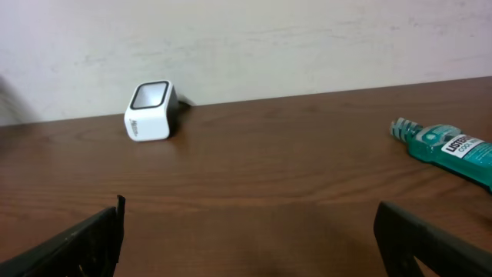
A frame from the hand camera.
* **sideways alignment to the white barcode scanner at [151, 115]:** Left: 18cm
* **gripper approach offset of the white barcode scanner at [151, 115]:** 38cm
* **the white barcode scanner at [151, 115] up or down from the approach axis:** Down
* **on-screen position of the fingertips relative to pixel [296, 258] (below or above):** Above
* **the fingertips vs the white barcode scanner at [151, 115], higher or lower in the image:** Lower
